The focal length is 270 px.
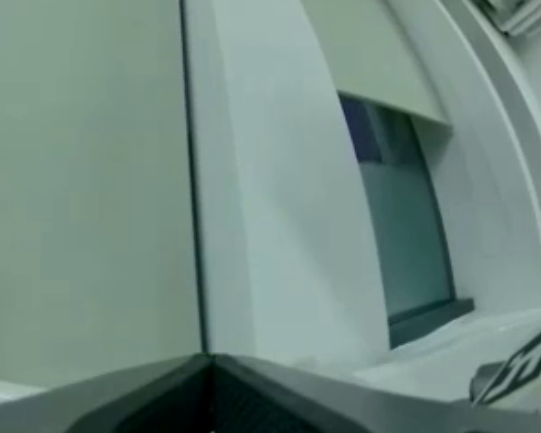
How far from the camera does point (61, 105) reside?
0.389 metres

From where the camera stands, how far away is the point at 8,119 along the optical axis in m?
0.332

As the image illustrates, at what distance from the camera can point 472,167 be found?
1.035m

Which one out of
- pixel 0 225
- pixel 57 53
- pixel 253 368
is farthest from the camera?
pixel 57 53

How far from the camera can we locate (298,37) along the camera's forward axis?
1.630ft

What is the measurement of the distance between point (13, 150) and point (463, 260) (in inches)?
57.89

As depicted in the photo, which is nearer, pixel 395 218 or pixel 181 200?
pixel 181 200

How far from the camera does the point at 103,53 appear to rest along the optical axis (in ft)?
1.489

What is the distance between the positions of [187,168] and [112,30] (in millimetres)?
383

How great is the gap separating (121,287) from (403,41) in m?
1.455

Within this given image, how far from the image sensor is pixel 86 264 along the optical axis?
0.357 metres

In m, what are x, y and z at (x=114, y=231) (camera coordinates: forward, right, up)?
(0.391, -0.247, -0.023)

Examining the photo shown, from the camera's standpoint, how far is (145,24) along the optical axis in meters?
0.523

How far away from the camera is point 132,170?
431 millimetres

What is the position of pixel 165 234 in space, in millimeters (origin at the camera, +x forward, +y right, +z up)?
(433, -173, -31)

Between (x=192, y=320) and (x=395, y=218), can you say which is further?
(x=395, y=218)

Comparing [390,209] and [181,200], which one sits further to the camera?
[390,209]

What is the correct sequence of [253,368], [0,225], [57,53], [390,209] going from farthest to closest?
1. [390,209]
2. [57,53]
3. [0,225]
4. [253,368]

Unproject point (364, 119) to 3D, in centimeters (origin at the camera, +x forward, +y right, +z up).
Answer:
(118.9, 42.4, 42.4)

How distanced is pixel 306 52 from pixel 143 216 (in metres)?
0.430

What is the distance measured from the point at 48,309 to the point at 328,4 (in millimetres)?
1257

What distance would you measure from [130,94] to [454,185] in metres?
1.236

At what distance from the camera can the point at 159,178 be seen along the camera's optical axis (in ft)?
1.486
